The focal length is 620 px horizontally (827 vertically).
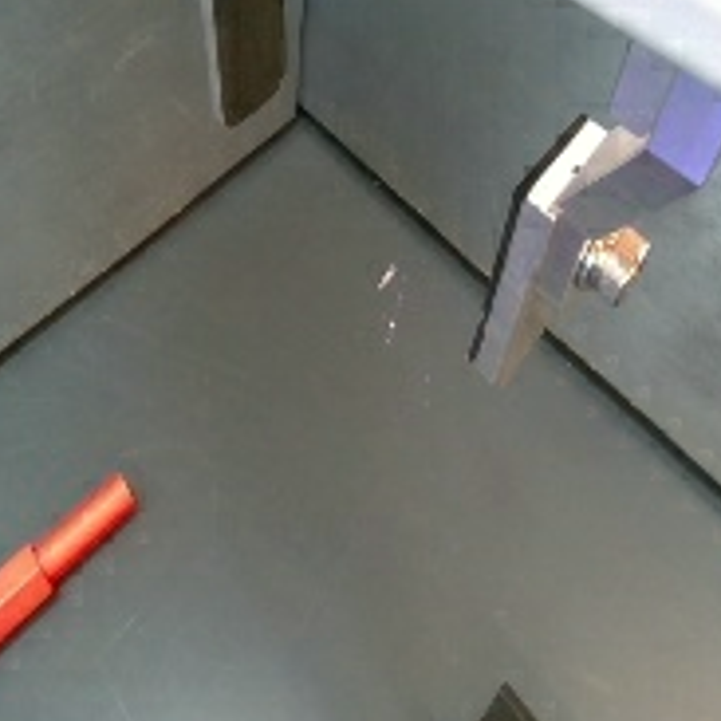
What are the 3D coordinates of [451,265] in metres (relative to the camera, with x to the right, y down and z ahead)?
(0.055, -0.044, 0.382)

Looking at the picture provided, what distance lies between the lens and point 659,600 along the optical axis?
300 millimetres

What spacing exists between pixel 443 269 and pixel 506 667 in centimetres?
17.6

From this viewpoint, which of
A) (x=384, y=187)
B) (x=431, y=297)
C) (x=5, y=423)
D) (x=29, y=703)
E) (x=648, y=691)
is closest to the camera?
(x=29, y=703)

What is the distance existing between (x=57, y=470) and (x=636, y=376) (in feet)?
1.000

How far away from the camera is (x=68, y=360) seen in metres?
0.337

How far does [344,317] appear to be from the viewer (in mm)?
361

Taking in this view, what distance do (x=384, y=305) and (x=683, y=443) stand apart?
0.547 ft

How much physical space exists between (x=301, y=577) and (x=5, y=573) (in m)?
0.131

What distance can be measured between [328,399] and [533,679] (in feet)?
0.463

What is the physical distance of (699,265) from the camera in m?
0.321

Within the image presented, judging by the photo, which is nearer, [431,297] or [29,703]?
[29,703]

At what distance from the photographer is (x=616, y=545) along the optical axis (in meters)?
0.310

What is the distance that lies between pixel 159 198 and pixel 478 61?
20.5 centimetres

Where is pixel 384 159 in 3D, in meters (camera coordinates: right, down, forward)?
(0.015, -0.099, 0.403)

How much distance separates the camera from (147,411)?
1.068 feet

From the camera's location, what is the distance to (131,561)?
29.1cm

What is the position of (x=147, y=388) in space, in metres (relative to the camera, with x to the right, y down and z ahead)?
(-0.117, 0.011, 0.332)

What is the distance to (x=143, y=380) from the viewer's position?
334 mm

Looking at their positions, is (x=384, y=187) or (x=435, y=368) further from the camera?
(x=384, y=187)

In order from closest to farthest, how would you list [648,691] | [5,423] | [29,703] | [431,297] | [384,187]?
[29,703] < [648,691] < [5,423] < [431,297] < [384,187]

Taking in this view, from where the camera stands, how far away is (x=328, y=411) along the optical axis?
1.094 ft

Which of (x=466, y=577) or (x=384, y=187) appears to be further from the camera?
(x=384, y=187)
